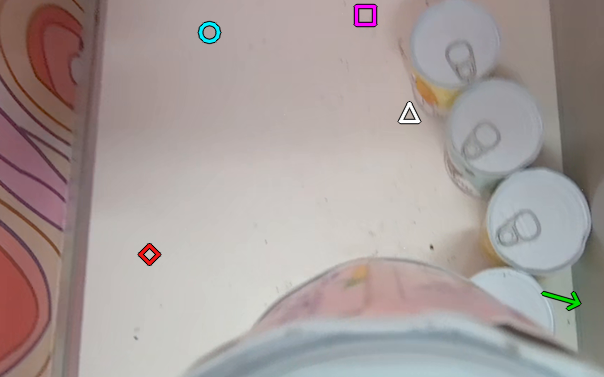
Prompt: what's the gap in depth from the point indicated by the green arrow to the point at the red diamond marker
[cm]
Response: 13.3

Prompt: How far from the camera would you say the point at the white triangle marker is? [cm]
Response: 43.9

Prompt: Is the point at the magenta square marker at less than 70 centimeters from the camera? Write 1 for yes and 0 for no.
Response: 1

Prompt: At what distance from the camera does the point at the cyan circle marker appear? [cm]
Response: 52.2

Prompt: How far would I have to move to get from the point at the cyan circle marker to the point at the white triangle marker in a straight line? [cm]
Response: 22.3

